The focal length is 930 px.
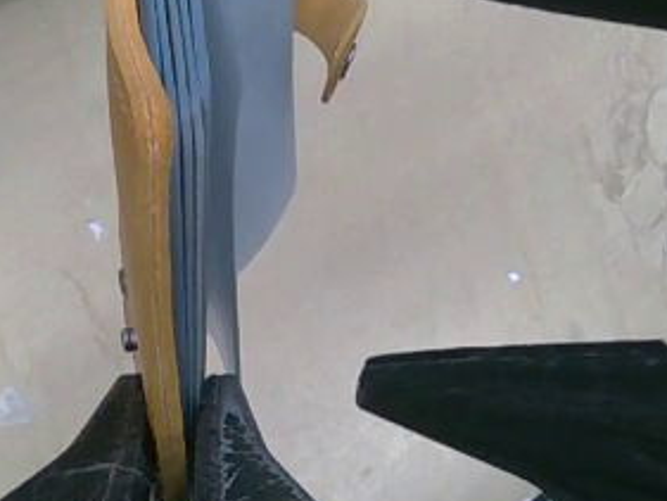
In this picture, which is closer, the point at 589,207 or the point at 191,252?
the point at 191,252

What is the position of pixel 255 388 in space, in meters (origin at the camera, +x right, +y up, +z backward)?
(-0.036, -0.063, -0.421)

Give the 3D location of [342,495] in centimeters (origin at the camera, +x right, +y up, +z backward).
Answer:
(0.4, -11.3, -43.3)

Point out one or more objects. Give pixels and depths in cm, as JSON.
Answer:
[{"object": "tan-orange card holder", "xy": [141, 138], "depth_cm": 9.9}]

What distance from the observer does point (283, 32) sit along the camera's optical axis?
0.650ft

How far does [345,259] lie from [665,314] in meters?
0.19

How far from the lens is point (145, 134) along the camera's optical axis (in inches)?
3.86

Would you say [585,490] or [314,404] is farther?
[314,404]

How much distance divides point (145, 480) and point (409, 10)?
1.325 ft

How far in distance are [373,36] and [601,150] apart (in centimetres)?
14.1

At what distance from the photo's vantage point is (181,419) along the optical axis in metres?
0.12

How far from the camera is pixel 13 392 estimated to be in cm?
37.9

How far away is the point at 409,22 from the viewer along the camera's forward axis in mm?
472

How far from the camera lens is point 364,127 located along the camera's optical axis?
0.46 meters

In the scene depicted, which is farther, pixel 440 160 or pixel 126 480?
pixel 440 160

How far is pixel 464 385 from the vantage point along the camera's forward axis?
12.8 cm

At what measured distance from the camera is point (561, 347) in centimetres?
12.2

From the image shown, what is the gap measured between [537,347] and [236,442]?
42mm
